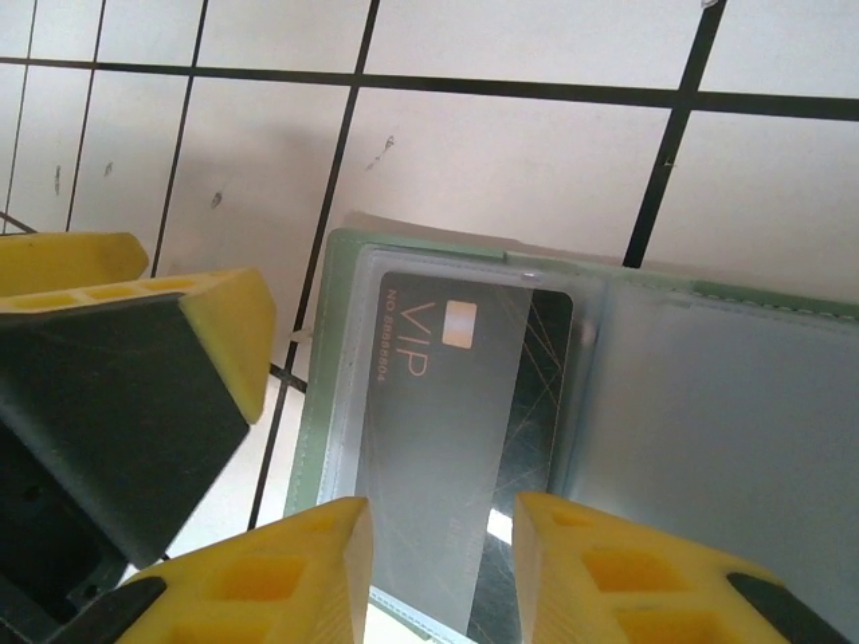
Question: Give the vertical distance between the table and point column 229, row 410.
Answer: 4.9 centimetres

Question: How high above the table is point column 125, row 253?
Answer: 2.2 centimetres

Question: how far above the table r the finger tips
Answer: 4.2 centimetres

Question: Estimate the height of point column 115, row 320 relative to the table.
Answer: 7.5 centimetres

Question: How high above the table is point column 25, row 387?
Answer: 8.7 centimetres

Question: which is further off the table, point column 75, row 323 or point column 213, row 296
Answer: point column 75, row 323

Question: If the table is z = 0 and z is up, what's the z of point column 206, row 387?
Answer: 5.5 centimetres

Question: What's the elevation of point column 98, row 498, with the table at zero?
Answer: 7.4 centimetres

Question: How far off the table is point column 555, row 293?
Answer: 0.0 centimetres

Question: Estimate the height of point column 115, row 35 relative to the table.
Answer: 0.0 centimetres

